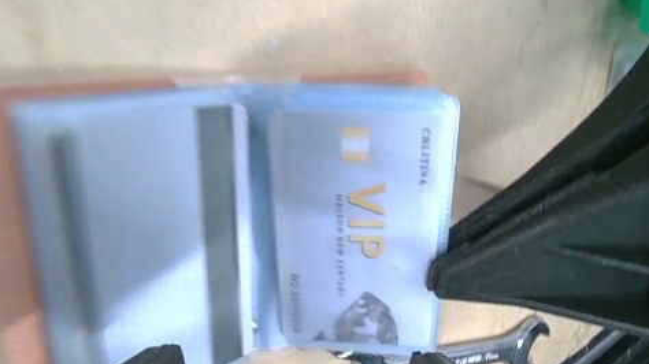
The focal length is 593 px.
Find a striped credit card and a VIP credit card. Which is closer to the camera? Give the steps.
Striped credit card: at (148, 218), depth ~ 17.0 cm
VIP credit card: at (355, 224), depth ~ 19.1 cm
Compare the depths: 17.0 < 19.1
Closer: striped credit card
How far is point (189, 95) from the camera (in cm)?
16.8
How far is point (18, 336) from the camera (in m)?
0.171
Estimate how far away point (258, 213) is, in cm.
19.6
